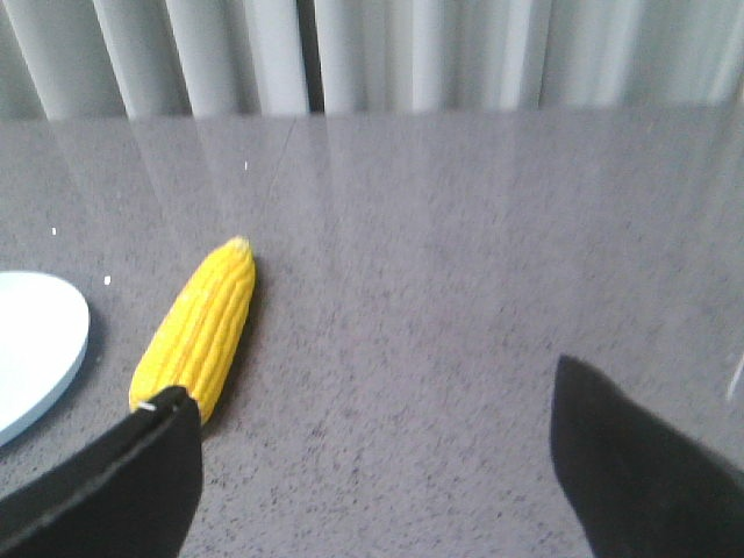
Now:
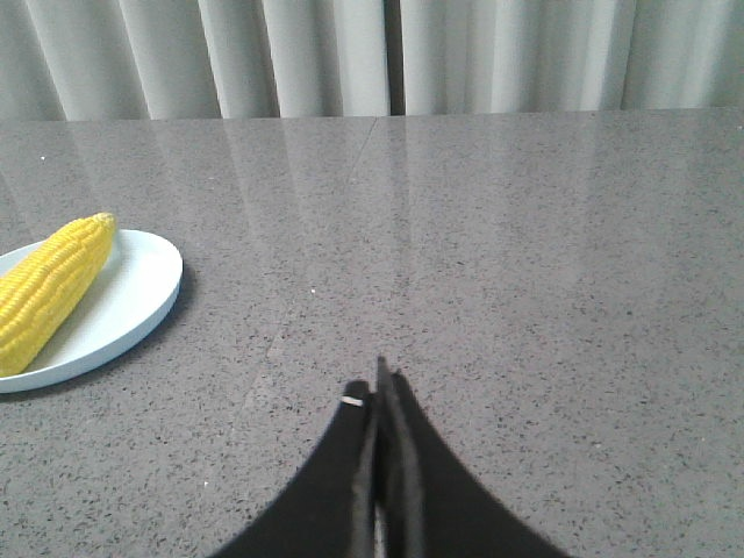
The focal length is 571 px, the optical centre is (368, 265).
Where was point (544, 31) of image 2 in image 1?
[462, 28]
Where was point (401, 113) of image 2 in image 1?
[321, 109]
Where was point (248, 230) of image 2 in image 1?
[162, 261]
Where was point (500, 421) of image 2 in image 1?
[429, 480]
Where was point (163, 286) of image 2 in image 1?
[69, 340]
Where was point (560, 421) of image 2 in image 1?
[487, 475]
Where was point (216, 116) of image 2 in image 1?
[121, 114]
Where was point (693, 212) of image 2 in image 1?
[606, 226]
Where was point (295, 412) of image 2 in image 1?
[221, 485]
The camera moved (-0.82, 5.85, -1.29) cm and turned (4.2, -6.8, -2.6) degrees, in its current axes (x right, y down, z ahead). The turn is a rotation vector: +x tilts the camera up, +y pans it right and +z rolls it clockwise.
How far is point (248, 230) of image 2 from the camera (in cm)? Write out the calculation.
Match in image 1: (162, 261)
Lens distortion: small
With the camera's turn undone = (162, 261) rotated by (-4.2, 6.8, 2.6) degrees = (235, 295)
Disparity in y = 295 - 230 = 65 px
Pixels from centre = 295 - 265 = 30 px
Depth = (focal length * move down - pixels from centre * move ahead) / disparity = (571 * 5.85 - 30 * (-1.29)) / 65 = (3340.35 - (-38.7)) / 65 = 3379.05 / 65 = 52.0 cm
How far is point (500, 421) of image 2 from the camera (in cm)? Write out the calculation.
Match in image 1: (429, 480)
Lens distortion: small
With the camera's turn undone = (429, 480) rotated by (-4.2, 6.8, 2.6) degrees = (490, 538)
Disparity in y = 538 - 421 = 117 px
Pixels from centre = 538 - 265 = 273 px
Depth = (focal length * move down - pixels from centre * move ahead) / disparity = (571 * 5.85 - 273 * (-1.29)) / 117 = (3340.35 - (-352.17)) / 117 = 3692.52 / 117 = 31.6 cm
